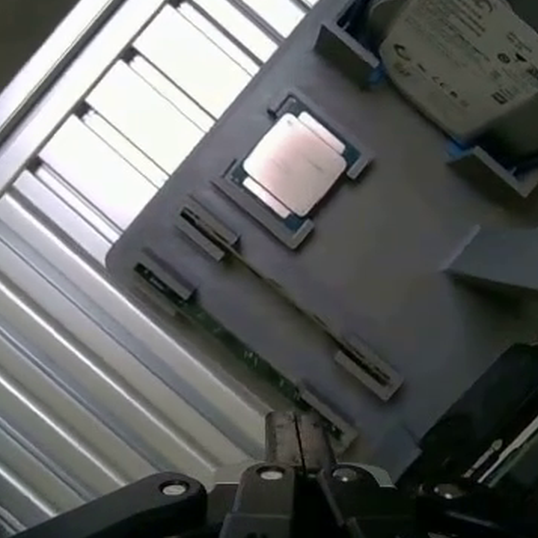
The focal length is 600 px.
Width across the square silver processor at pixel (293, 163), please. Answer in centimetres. 4.2
